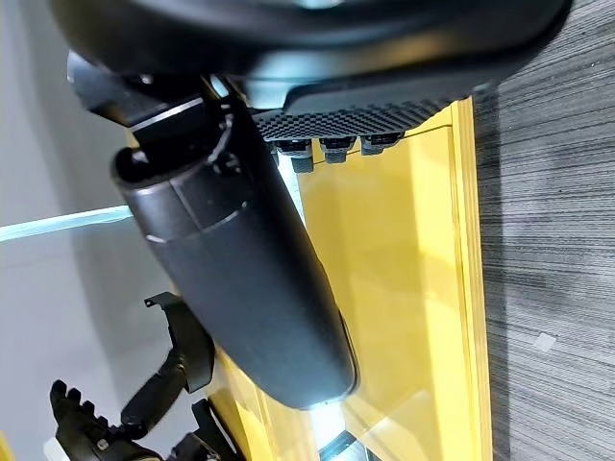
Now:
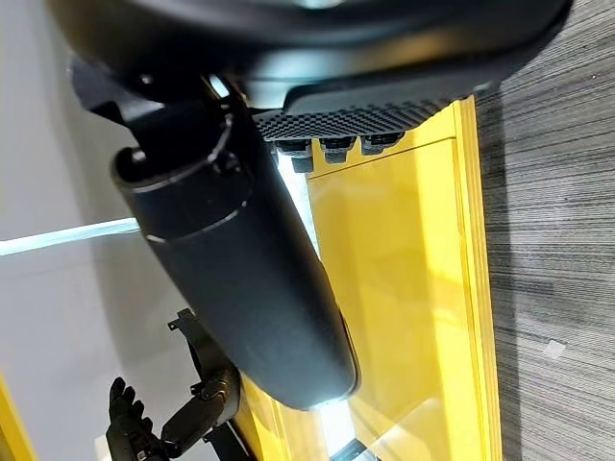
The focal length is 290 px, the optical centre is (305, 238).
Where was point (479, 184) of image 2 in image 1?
[474, 176]
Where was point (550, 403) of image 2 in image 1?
[539, 395]
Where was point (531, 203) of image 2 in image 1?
[525, 195]
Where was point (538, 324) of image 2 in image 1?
[529, 317]
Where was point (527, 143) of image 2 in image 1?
[522, 133]
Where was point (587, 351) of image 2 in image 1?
[578, 344]
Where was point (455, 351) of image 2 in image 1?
[446, 344]
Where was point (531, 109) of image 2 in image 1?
[528, 98]
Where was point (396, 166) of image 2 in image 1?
[390, 155]
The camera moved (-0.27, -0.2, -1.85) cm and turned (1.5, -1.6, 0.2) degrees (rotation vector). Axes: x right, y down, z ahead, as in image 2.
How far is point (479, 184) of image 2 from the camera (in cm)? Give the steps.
Match in image 1: (474, 176)
Lens distortion: small
Without the rotation = (474, 176) rotated by (-1.5, 1.6, -0.2) degrees = (484, 182)
Shift in x = 484 − 479 = 5 px, too small to triangulate
Depth ≈ 49.6 cm
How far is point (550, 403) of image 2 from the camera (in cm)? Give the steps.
Match in image 1: (539, 395)
Lens distortion: small
Without the rotation = (539, 395) rotated by (-1.5, 1.6, -0.2) degrees = (557, 408)
Shift in x = 557 − 550 = 7 px, too small to triangulate
Depth ≈ 63.7 cm
